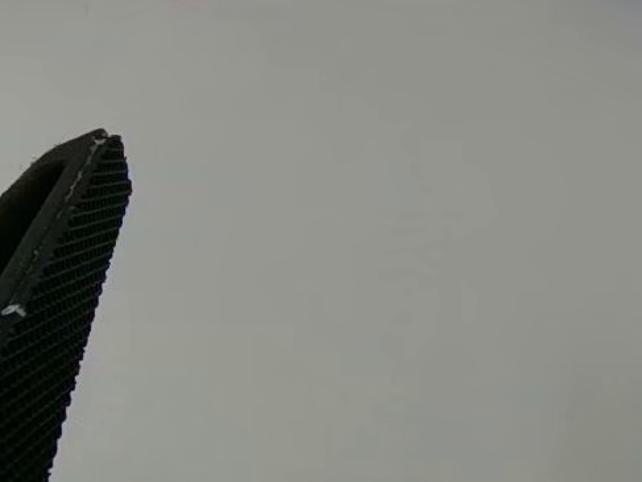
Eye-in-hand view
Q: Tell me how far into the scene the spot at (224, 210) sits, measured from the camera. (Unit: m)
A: about 0.330 m
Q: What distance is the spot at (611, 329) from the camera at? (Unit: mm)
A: about 272 mm
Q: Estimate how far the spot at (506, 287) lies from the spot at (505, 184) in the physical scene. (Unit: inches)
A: about 2.2 in
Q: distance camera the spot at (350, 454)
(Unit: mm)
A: about 247 mm
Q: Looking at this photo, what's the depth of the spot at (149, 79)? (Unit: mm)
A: about 405 mm
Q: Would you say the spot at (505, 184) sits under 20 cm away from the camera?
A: no
